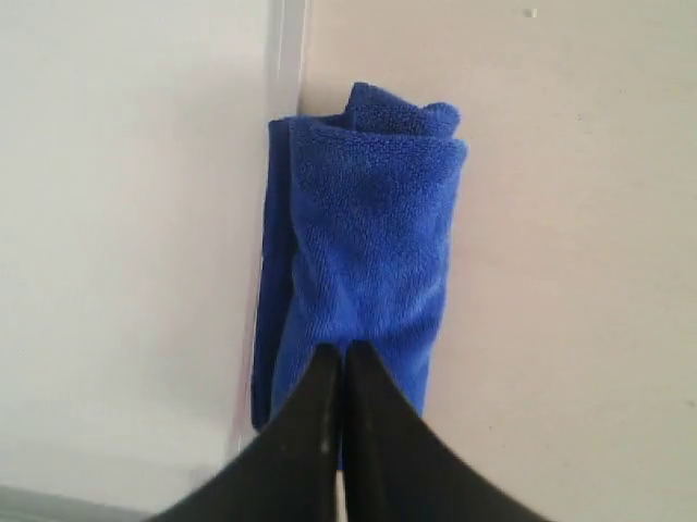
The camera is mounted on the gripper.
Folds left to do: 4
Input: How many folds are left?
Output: 4 folds
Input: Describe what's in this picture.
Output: A folded blue cloth lies on a pale surface beside a whitish raised edge, with dark gripper fingers reaching in from the bottom.
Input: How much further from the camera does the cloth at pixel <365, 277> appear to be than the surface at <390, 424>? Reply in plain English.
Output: The cloth at pixel <365, 277> sits deeper in the scene than the surface at <390, 424>, by 126 mm.
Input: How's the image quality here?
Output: A bit soft and blurry.
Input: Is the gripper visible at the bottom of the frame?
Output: Yes, it's visible.
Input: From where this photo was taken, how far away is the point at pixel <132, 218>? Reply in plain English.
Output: The point at pixel <132, 218> is at a depth of 252 mm.
